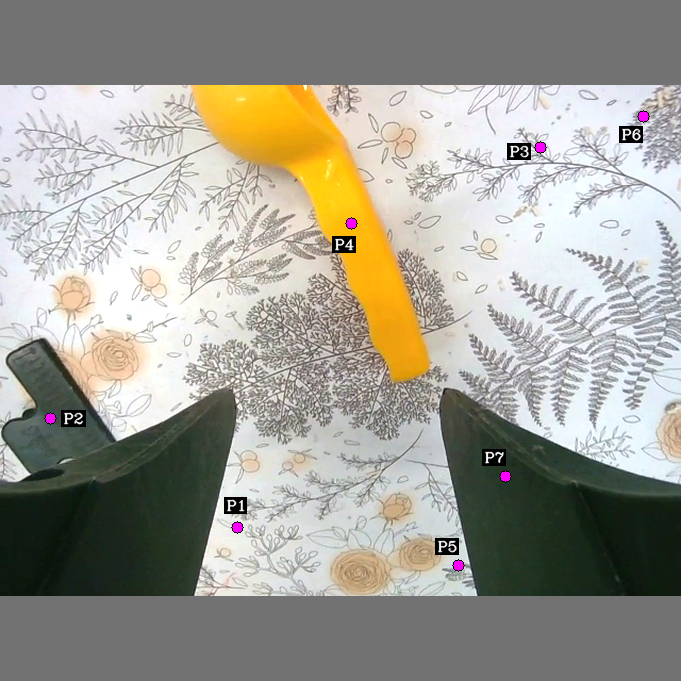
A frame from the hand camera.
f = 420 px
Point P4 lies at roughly 18cm from the camera.
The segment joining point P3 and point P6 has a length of 5cm.
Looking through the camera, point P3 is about 19cm away.
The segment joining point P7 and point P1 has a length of 22cm.
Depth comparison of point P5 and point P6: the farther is point P5.
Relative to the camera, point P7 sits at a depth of 9cm.
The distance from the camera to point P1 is 27cm.
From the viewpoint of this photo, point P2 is 23cm away.
